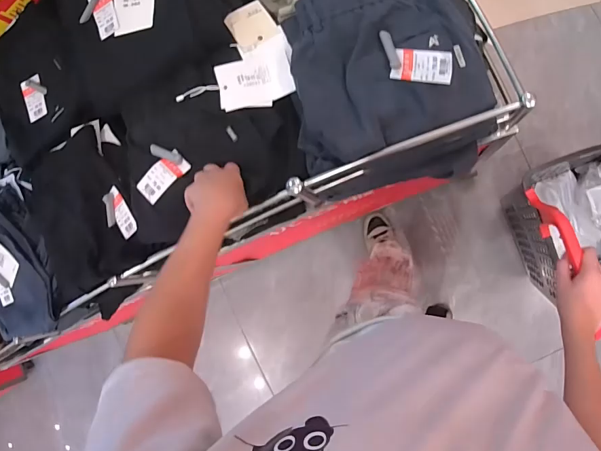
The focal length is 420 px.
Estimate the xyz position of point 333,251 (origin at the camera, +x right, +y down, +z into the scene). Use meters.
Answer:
(0.114, 0.092, 1.459)

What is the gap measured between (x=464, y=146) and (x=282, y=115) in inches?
11.60

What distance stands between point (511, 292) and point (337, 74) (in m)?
1.059

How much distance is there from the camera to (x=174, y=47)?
0.604 metres

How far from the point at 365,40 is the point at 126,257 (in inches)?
20.58

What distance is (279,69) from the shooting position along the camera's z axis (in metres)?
0.648

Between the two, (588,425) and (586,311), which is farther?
(586,311)

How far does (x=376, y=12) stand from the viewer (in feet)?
1.762

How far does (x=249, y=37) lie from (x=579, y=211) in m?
1.031

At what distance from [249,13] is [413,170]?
388mm

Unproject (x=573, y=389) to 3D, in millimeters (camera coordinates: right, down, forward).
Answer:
(339, 202, 413)

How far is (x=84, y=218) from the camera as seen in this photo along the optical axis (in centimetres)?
70.7

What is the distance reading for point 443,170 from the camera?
65.8 centimetres

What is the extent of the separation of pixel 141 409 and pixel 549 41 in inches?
67.07

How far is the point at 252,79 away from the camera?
64.2 cm

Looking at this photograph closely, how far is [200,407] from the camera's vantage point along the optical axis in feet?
0.978

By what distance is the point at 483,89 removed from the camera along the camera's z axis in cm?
55.8

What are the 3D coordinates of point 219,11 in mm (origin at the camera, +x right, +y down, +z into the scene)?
(-141, -341, 597)

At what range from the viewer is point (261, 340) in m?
1.470

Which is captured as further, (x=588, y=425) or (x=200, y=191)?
(x=200, y=191)
